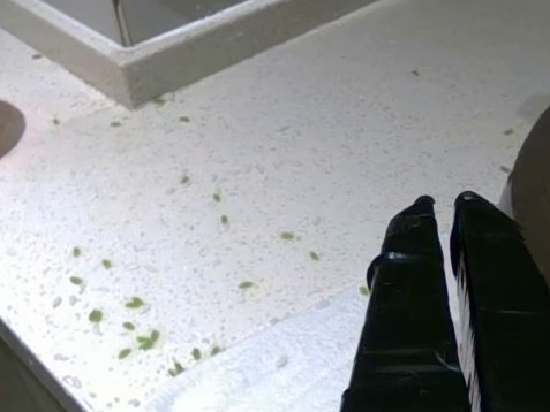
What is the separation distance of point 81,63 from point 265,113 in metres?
0.16

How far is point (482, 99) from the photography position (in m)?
0.58

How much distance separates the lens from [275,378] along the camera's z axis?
0.38 metres

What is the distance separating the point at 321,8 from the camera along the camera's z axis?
27.54 inches

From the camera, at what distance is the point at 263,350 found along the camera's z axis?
39.6 cm

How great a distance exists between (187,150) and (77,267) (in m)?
0.13

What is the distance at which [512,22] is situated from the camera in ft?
2.24

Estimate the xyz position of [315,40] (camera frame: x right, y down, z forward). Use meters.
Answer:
(0.038, -0.149, 0.684)

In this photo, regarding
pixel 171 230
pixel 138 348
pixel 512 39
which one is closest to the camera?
pixel 138 348

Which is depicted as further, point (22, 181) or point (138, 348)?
point (22, 181)

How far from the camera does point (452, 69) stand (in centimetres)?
62.4

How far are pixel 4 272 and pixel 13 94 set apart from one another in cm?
21.8

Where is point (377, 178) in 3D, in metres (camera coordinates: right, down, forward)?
(0.072, -0.018, 0.514)

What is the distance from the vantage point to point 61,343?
0.43 metres

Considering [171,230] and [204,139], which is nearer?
[171,230]

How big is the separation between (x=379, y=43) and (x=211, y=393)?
0.40 meters

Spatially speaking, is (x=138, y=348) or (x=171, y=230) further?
(x=171, y=230)

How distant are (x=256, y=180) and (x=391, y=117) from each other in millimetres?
124

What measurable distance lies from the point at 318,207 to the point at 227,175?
0.248 ft

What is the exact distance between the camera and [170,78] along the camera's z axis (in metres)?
0.62

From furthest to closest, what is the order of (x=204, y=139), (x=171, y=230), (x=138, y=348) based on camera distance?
(x=204, y=139) → (x=171, y=230) → (x=138, y=348)

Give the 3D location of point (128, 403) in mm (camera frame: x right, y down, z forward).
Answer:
(-72, 100, 379)

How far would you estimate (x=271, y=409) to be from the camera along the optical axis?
1.197 feet
